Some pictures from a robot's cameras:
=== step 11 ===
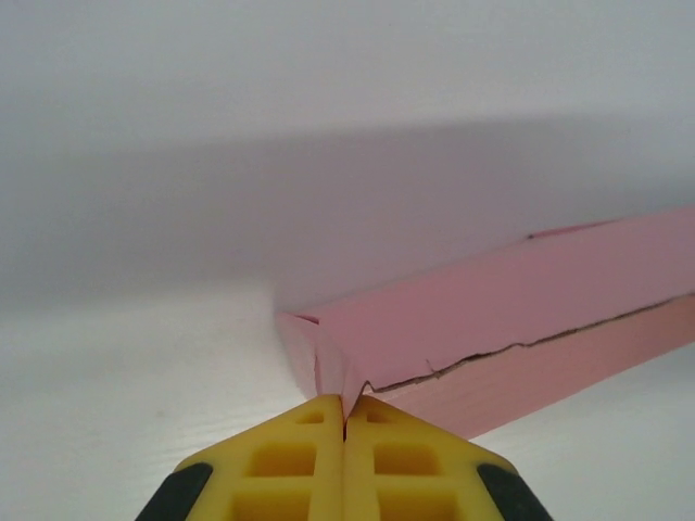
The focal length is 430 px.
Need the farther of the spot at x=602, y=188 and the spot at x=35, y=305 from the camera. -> The spot at x=602, y=188.
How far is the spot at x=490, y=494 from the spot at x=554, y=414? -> 22.6 centimeters.
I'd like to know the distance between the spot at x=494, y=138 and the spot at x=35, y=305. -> 24.4 centimeters.
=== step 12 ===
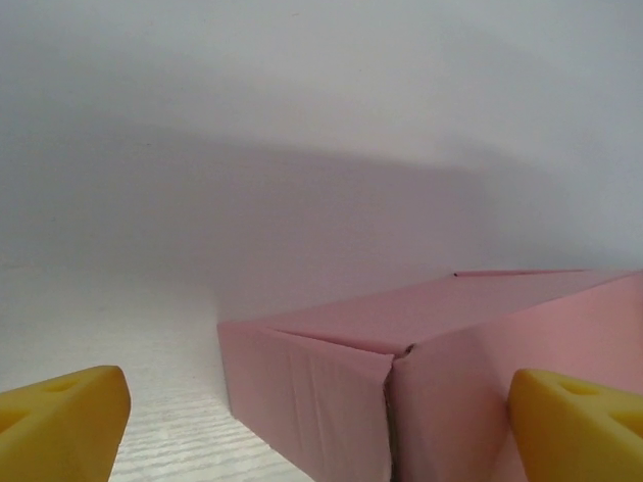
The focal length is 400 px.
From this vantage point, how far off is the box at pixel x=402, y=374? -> 7.7 centimeters.
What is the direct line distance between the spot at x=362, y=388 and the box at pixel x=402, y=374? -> 0.9 centimeters.
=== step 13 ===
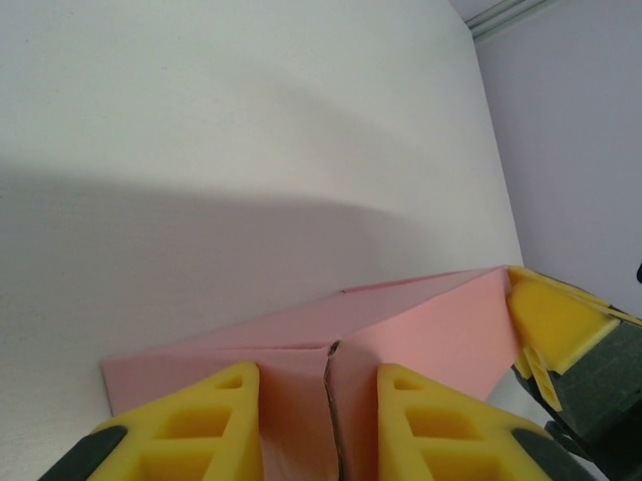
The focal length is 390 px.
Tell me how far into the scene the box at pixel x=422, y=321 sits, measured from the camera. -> 12.5 centimeters.
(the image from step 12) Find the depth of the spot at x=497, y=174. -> 28.5 centimeters.
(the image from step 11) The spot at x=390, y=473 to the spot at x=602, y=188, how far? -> 25.6 centimeters.
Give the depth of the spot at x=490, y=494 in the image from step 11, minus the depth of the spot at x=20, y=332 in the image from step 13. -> -6.9 centimeters.
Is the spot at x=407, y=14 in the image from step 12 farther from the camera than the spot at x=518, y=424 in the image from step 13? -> Yep.
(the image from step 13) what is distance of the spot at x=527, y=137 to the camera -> 71.4 centimeters.
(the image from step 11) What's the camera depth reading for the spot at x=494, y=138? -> 24.2 centimeters.
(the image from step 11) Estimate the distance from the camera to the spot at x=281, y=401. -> 20.8 centimeters.
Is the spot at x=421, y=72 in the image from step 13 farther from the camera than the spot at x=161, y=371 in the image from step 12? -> Yep.
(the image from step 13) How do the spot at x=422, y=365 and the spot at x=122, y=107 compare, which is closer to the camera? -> The spot at x=422, y=365.
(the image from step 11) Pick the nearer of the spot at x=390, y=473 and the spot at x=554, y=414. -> The spot at x=390, y=473.
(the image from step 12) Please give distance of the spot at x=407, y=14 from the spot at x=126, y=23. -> 16.0 centimeters.
